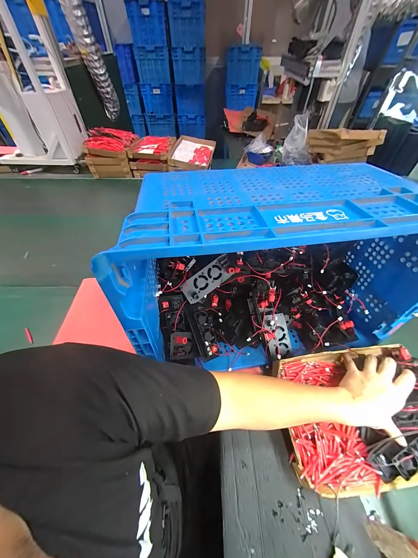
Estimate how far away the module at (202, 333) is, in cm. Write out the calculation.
Endpoints: (190, 305), (209, 360)
Actual size: about 14.1 cm
Size in pixels = sqrt((209 - 190)^2 + (360 - 305)^2) = 58 px
Focal length: about 210 px
Depth = focal length * actual size / size in pixels = 210 * 14.1 / 58 = 51.1 cm
